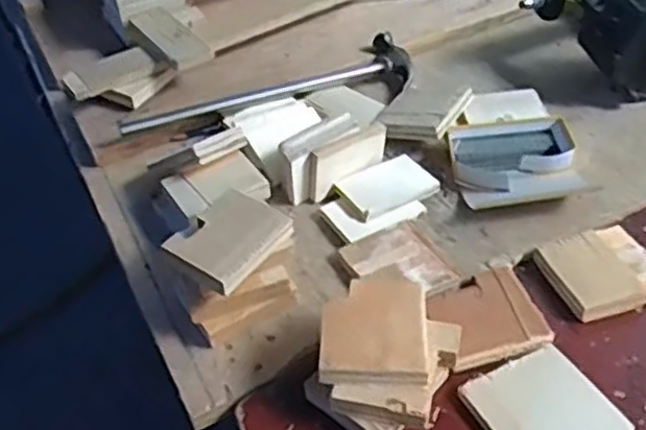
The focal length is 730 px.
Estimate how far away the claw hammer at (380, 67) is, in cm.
86.4
